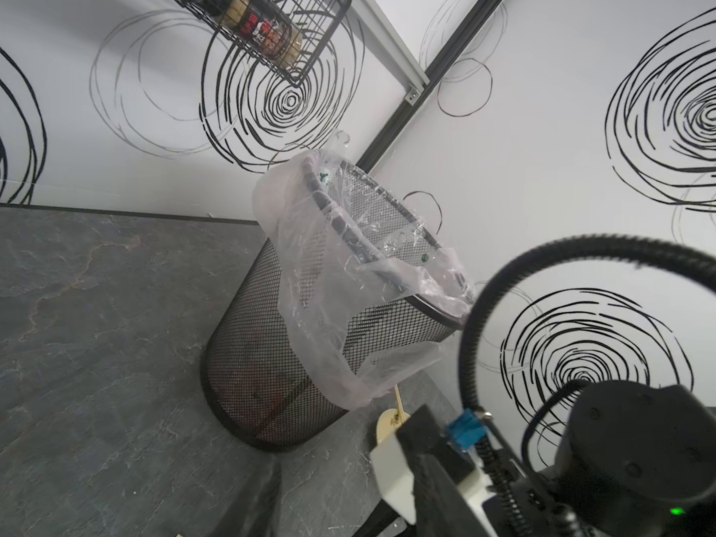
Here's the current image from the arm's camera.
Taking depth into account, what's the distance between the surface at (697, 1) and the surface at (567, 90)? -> 20.3 cm
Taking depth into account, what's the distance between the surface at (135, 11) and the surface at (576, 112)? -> 74.1 cm
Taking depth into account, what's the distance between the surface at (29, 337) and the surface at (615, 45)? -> 96.7 cm
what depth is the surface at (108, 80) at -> 39.4 cm
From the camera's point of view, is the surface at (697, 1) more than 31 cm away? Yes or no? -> Yes
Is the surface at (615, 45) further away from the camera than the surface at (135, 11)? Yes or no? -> Yes
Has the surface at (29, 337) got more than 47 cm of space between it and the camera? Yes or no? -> No
